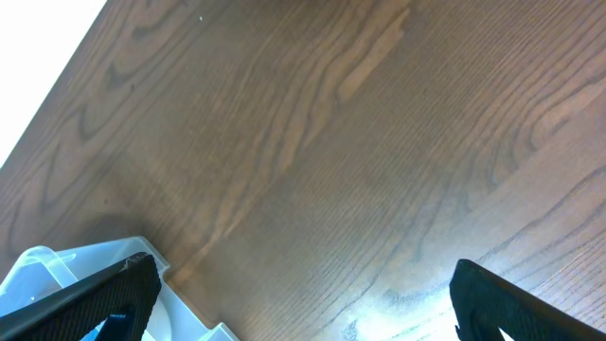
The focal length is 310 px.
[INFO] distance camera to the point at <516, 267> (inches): 12.3
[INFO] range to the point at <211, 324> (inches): 16.0
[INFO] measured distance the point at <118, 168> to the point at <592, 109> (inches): 22.0
